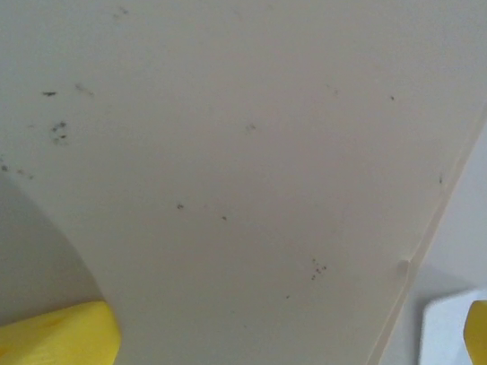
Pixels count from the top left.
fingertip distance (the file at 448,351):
0.086 meters.
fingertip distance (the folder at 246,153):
0.048 meters.
